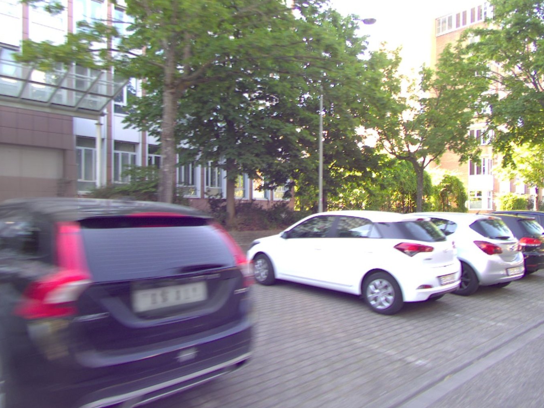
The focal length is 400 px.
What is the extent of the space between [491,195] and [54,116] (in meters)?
44.1

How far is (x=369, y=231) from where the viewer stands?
6.33 m

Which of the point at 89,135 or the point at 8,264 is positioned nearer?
the point at 8,264

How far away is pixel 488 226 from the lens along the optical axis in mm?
7578

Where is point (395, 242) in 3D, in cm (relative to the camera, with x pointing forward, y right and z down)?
(594, 180, 55)

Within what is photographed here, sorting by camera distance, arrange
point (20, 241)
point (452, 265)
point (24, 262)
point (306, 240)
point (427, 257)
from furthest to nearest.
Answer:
point (306, 240), point (452, 265), point (427, 257), point (20, 241), point (24, 262)

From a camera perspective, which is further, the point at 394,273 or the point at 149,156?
the point at 149,156

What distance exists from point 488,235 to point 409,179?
25.6m

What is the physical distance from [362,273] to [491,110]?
1328 cm

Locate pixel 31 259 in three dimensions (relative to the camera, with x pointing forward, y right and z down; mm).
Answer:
(2368, -1469, 326)

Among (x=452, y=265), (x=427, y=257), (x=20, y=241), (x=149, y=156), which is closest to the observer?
(x=20, y=241)

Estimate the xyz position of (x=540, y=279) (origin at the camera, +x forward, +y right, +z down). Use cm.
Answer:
(944, 612, 165)

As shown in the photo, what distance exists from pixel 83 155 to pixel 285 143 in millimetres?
10820

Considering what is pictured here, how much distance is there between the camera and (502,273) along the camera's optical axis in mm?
7294

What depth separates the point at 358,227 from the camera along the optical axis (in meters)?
6.52

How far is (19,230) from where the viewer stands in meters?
2.68

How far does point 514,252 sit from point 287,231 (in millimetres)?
4209

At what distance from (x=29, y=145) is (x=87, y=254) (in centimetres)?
1904

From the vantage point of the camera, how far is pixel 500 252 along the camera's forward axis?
7366 mm

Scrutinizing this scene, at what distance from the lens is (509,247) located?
7455mm

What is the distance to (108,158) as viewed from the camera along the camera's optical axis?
20.1m

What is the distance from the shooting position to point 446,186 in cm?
4274

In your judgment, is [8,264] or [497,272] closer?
[8,264]
